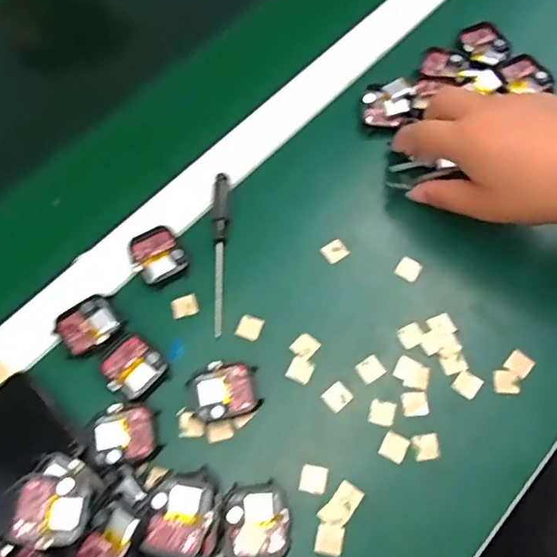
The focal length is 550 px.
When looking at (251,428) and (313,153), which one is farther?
(313,153)

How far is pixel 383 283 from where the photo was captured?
0.41 meters

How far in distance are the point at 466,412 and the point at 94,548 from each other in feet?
0.81

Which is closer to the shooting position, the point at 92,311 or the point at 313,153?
the point at 92,311

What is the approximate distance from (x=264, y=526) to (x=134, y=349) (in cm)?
14.7

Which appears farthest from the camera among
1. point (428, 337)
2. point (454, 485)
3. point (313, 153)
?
point (313, 153)

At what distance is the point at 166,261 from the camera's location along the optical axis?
1.361 feet

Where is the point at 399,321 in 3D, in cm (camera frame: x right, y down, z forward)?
(8.7, 3.1, 39.6)

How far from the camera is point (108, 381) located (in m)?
0.38

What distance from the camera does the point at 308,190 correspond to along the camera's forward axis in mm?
443

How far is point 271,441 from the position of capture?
36.3 centimetres

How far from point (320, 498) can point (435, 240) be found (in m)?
0.21

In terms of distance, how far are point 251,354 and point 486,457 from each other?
0.17 metres

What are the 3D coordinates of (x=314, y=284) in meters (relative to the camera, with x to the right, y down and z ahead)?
(0.027, 0.004, 0.411)

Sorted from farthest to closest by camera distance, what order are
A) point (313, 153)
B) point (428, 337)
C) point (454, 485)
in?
1. point (313, 153)
2. point (428, 337)
3. point (454, 485)

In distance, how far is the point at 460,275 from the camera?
0.42 meters

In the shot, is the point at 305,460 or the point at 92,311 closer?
the point at 305,460

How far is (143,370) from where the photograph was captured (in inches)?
15.05

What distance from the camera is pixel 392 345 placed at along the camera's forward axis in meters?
0.39

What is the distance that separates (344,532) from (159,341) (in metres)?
0.18

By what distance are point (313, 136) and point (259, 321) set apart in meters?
0.17

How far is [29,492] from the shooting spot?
0.32m

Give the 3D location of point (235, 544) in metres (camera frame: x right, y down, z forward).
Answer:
(-0.026, 0.161, 0.333)
